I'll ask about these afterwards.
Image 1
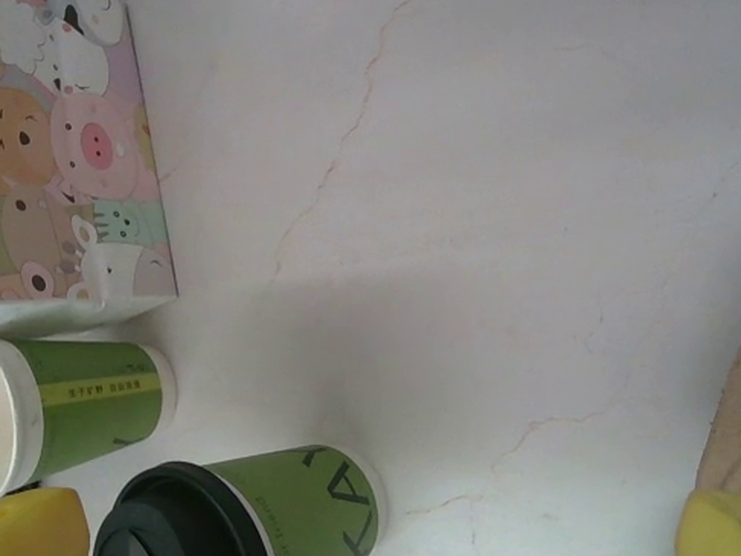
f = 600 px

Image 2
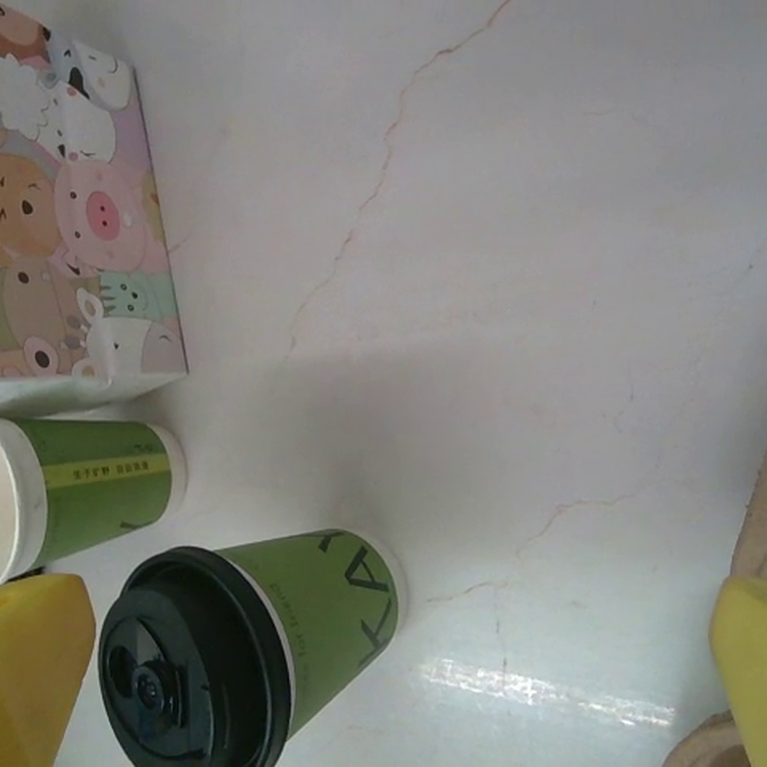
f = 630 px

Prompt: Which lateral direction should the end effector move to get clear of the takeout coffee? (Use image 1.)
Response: right

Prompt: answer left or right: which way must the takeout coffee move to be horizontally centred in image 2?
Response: right

